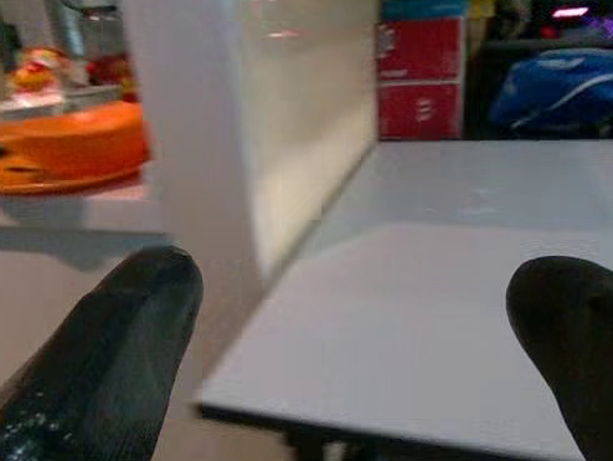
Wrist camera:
Query: Need to know the nearer one: the surface at (263, 349) or the blue bag. Answer in a sentence. Answer "skip" if you can't see it.
Result: The closer one is the surface at (263, 349).
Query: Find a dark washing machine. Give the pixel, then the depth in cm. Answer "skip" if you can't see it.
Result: skip
